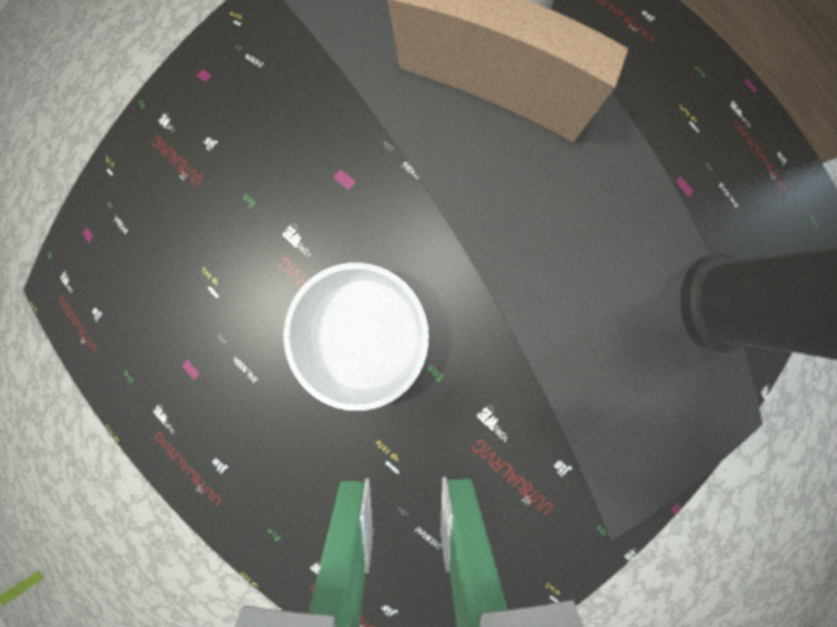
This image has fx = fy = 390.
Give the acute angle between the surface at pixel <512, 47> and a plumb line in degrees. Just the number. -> 1
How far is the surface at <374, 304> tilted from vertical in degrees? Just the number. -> 90
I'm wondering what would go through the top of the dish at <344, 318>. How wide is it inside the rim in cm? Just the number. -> 10
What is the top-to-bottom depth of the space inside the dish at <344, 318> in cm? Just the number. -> 3
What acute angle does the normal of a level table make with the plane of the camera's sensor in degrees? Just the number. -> 87
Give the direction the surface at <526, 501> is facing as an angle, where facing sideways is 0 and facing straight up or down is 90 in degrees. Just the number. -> 90
